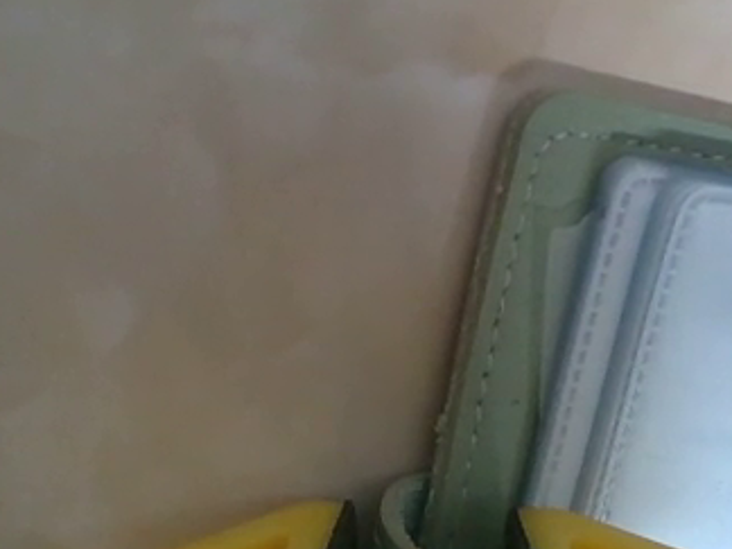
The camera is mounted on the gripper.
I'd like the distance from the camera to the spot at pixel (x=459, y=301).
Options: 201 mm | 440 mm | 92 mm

92 mm

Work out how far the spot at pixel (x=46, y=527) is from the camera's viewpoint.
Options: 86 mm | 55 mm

86 mm

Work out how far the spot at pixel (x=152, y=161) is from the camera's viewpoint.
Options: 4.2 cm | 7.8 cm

7.8 cm

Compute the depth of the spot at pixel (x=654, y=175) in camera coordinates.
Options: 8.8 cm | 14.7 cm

8.8 cm

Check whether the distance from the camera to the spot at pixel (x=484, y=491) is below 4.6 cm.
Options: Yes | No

No

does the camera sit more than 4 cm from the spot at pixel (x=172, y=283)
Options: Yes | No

Yes

